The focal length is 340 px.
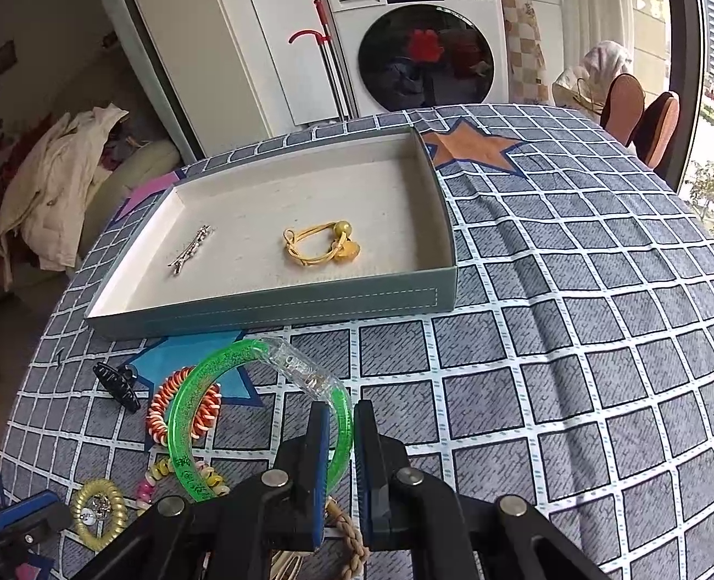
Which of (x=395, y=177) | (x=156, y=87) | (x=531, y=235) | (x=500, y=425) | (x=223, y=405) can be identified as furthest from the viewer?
(x=156, y=87)

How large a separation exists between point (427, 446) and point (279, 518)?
10.3 centimetres

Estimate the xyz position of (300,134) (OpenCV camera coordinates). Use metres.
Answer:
(-0.077, -0.223, 0.443)

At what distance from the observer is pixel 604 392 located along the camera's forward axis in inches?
5.47

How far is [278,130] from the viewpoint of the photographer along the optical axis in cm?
108.6

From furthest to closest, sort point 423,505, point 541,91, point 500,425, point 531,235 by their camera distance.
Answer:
point 541,91
point 531,235
point 500,425
point 423,505

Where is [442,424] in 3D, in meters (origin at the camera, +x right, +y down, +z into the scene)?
(0.043, 0.065, 0.152)

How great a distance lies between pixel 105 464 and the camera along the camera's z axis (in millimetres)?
161

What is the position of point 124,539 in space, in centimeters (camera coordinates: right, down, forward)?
(-4.6, 4.8, 4.1)

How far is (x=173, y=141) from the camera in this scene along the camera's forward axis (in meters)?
1.034

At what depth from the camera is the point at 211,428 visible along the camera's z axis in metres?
0.172

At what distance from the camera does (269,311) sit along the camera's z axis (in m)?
0.199

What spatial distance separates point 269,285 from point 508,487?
198 mm

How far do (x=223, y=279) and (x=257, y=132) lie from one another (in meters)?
0.932

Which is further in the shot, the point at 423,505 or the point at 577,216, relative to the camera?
the point at 577,216

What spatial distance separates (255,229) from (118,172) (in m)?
0.933

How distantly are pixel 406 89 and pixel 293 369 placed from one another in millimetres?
1269

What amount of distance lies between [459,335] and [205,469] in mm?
160

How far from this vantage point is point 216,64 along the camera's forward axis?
803 millimetres

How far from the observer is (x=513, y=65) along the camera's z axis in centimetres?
99.9

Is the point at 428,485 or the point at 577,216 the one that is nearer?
the point at 428,485

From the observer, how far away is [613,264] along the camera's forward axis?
19.5cm

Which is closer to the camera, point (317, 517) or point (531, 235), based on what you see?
point (317, 517)
